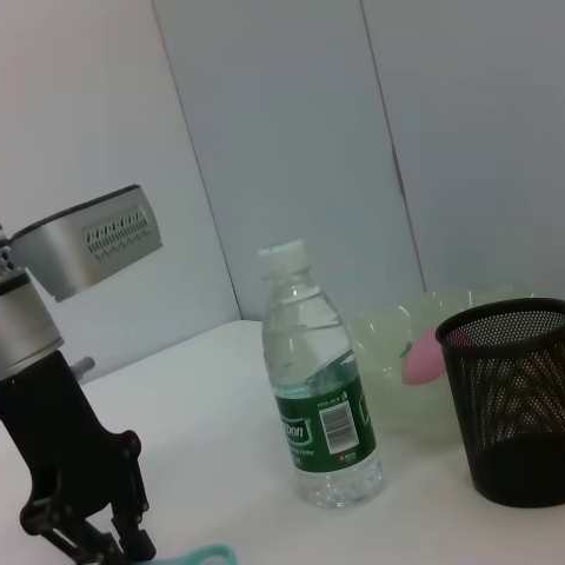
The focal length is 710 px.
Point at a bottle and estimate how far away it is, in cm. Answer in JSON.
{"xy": [310, 359], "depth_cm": 45.8}
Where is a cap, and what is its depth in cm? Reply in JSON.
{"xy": [281, 259], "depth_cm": 45.4}
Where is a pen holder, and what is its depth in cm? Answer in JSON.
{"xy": [513, 356], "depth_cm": 39.9}
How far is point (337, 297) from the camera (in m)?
0.869
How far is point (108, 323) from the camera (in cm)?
97.4
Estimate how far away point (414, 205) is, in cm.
71.8
